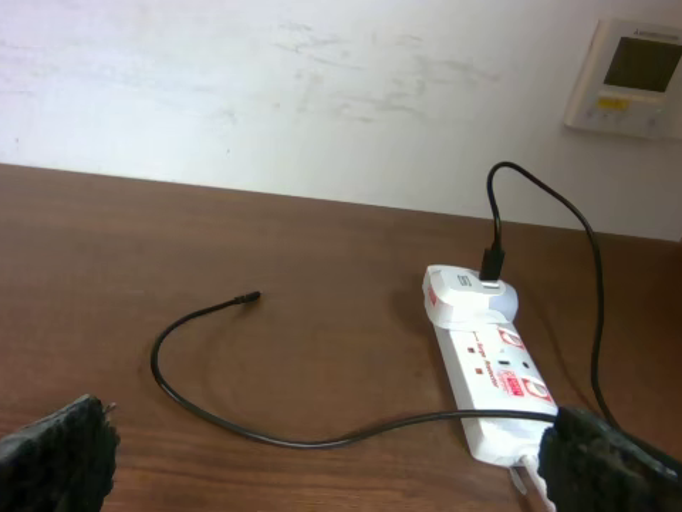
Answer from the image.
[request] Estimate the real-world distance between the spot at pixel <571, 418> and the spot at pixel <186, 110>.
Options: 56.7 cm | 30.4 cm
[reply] 56.7 cm
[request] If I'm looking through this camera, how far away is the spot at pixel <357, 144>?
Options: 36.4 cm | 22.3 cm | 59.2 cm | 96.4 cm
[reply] 59.2 cm
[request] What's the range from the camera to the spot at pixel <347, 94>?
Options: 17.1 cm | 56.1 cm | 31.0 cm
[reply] 56.1 cm
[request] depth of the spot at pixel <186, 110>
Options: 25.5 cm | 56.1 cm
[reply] 56.1 cm
